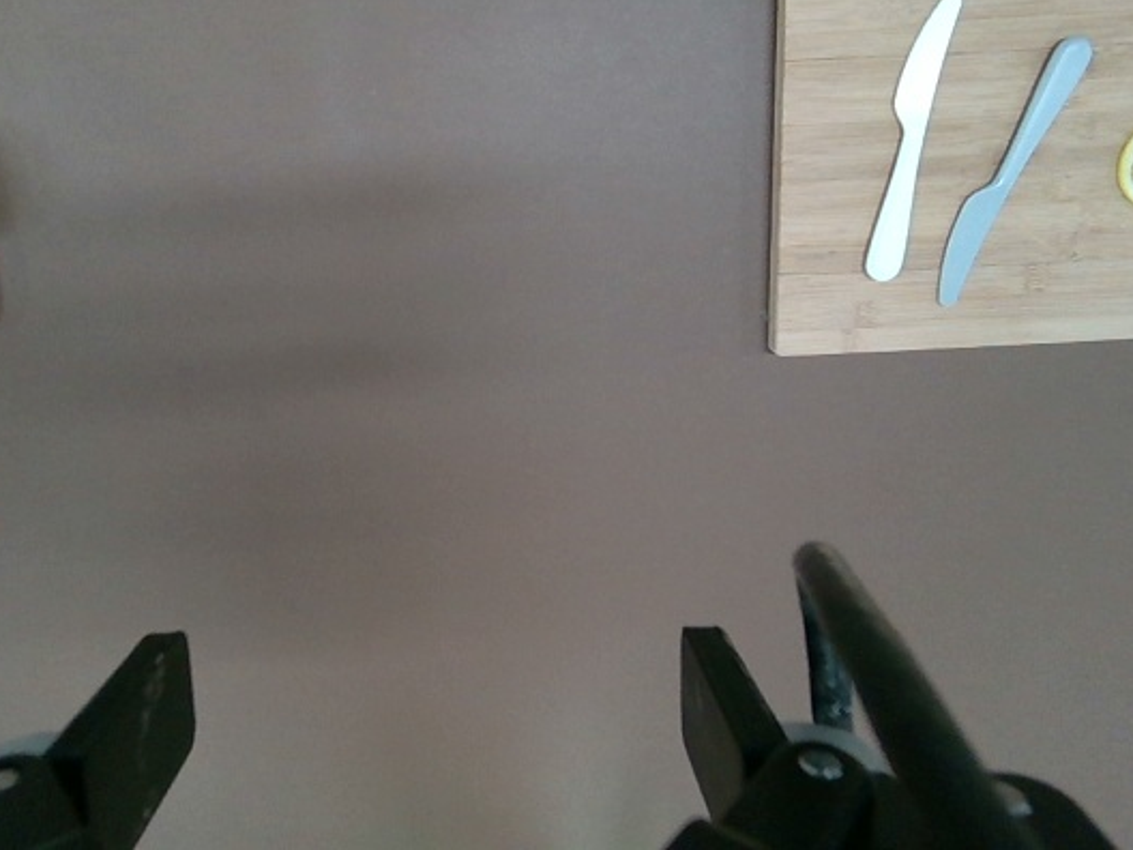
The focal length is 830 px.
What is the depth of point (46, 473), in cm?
58.3
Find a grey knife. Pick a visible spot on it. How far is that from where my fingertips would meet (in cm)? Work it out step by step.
Where the fingertips would meet: at (435, 640), depth ≈ 16.4 cm
Grey knife: at (1013, 168), depth ≈ 51.3 cm
Ahead = object depth - fingertip depth = 51.3 - 16.4 = 34.9 cm
Right of the fingertips ≈ 33.7 cm
Down from the fingertips ≈ -16.6 cm
Straight-line distance = sqrt(ahead^2 + right^2 + down^2) = sqrt(34.9^2 + 33.7^2 + (-16.6)^2) = 51.3 cm
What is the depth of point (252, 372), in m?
0.563
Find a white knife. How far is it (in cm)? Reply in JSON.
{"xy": [910, 136], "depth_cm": 50.8}
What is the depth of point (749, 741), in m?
0.113
